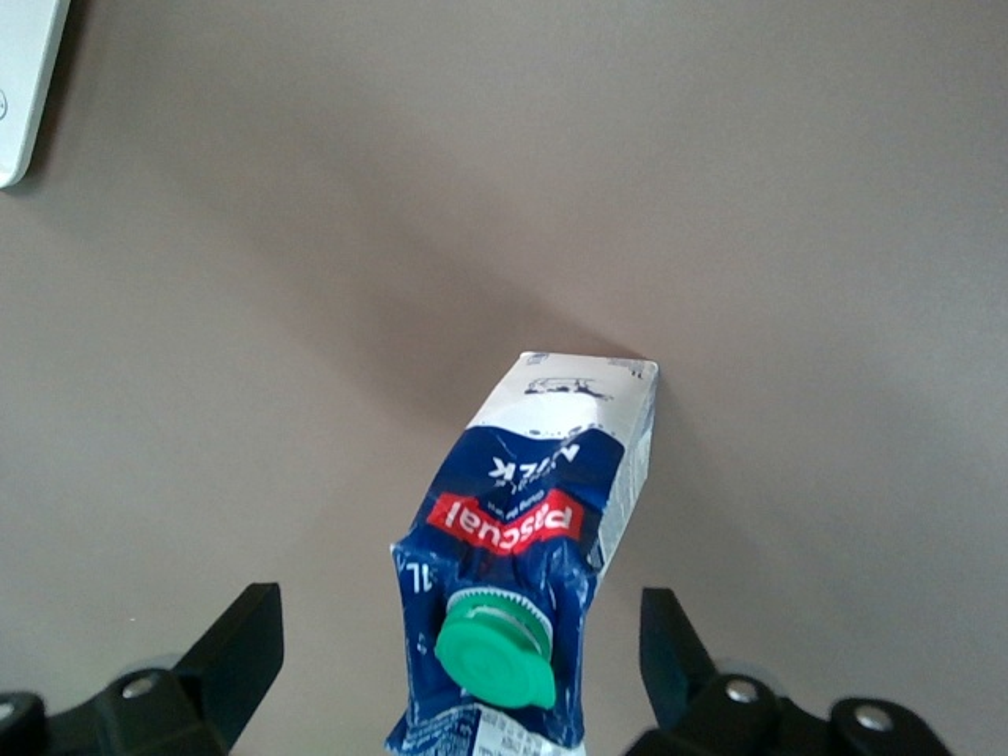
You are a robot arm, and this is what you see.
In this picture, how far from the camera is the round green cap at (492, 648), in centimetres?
Approximately 15.6 centimetres
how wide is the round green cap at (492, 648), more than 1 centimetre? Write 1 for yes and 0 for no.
1
